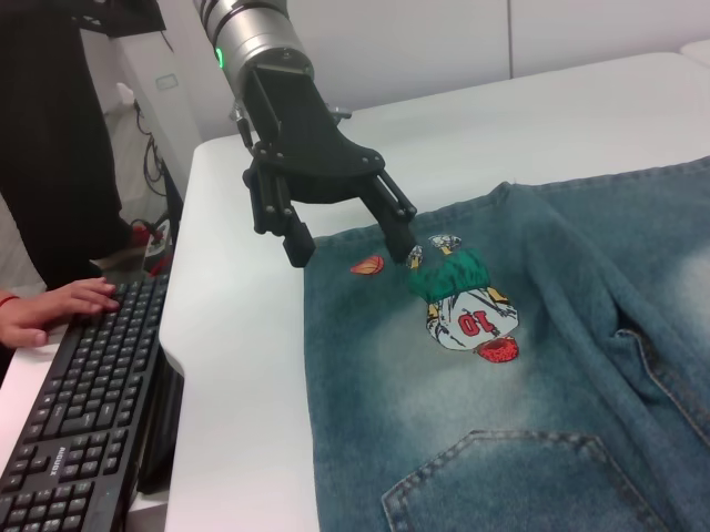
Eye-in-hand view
(1) Depth to pixel (501, 490), please. Tell me briefly.
Solution: Close to 33.8 cm.
(2) Let me know the depth of pixel (369, 103). Tell me briefly.
Solution: About 83.4 cm from the camera.
(3) Camera-wise, pixel (488, 180) or pixel (72, 121), which is closer? Answer in a sentence.
Solution: Pixel (488, 180) is the nearer one.
(4) Report the point-to-point distance between pixel (501, 490) and pixel (270, 47). Tell me briefly.
Solution: Straight line: 34.1 cm.
(5) camera to pixel (119, 297) distance pls
Tell me briefly.
Solution: About 83.5 cm.
(6) How far would I have to move to get from pixel (119, 297) to pixel (72, 121) in a straight line? Tell me briefly.
Solution: About 96.4 cm.
